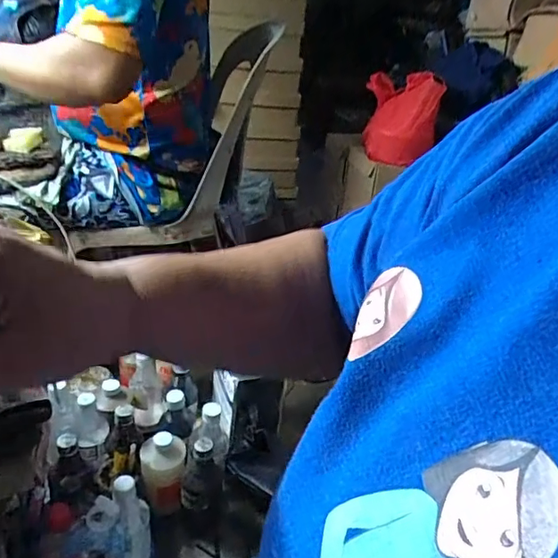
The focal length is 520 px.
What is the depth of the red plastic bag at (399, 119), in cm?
112.2
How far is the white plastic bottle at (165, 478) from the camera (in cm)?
86.0
